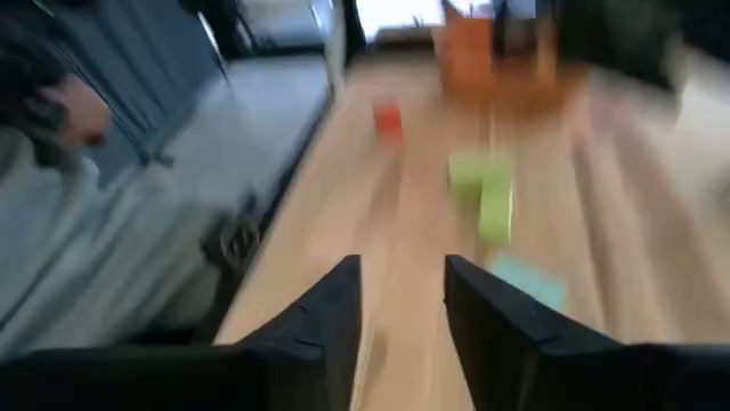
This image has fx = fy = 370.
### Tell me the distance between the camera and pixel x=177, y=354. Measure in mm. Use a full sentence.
In this image, the depth of pixel x=177, y=354 is roughly 36 mm.

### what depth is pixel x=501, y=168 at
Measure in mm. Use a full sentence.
Relative to the camera, pixel x=501, y=168 sits at a depth of 377 mm.

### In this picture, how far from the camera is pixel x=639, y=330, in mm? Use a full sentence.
The scene depth at pixel x=639, y=330 is 276 mm.

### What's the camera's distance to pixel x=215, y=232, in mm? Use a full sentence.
The range from the camera to pixel x=215, y=232 is 351 mm.

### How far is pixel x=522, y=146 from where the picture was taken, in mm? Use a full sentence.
From the viewpoint of this photo, pixel x=522, y=146 is 435 mm away.

